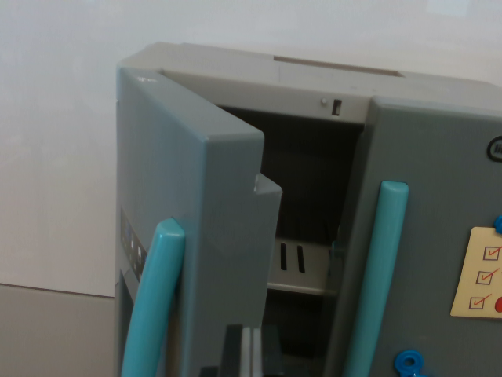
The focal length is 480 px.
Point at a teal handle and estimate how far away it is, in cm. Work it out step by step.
Pixel: (393, 198)
Edges: (364, 278), (389, 283)
Size in pixels = √((389 − 364)² + (283 − 278)²) = 25 px
Real size ≈ 1.8 cm
Distance = focal length × real size ÷ size in pixels = 480 × 1.8 ÷ 25 = 34.6 cm
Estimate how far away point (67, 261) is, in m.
0.60
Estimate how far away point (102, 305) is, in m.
0.63
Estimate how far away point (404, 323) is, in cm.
37.3
